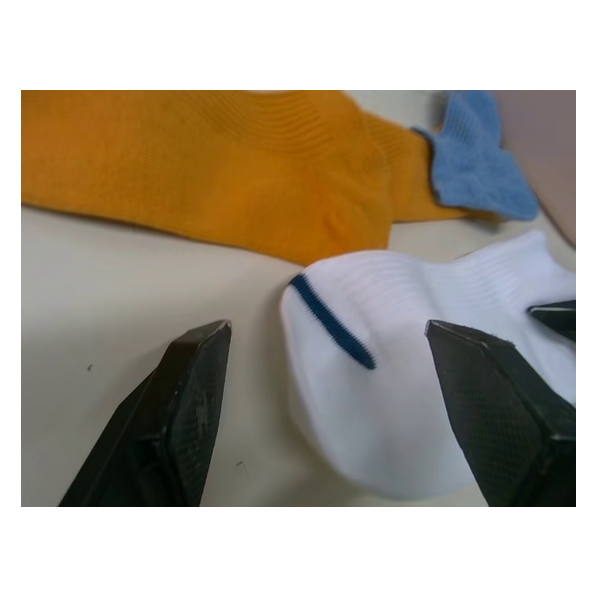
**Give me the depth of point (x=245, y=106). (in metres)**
Approx. 0.140 meters.

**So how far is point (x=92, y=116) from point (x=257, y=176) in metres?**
Approx. 0.056 meters.

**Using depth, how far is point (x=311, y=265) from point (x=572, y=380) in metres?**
Approx. 0.174 meters.

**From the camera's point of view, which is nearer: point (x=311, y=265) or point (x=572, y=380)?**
Point (x=311, y=265).

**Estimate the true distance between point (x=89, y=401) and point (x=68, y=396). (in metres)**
Approx. 0.005 meters.

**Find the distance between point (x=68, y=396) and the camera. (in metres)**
Approx. 0.081 meters.

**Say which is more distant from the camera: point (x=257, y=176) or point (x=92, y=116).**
Point (x=257, y=176).

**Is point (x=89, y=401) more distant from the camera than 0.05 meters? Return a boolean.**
True

